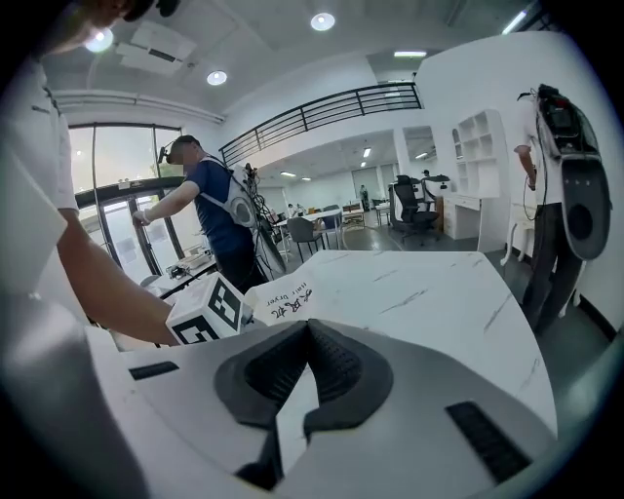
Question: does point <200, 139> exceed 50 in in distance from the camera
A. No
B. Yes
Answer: B

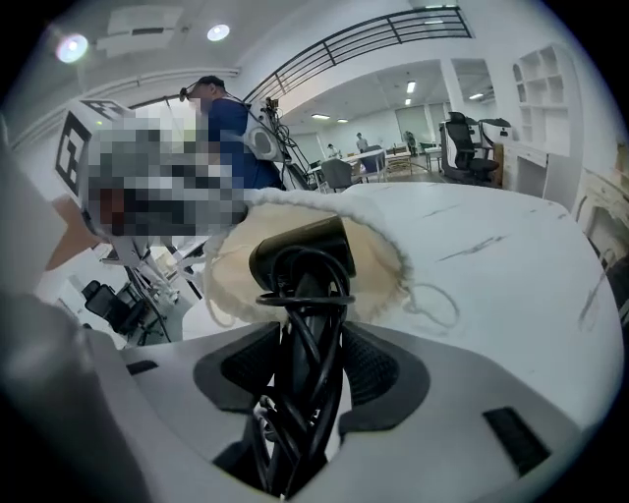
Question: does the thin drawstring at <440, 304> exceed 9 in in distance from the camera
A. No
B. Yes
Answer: A

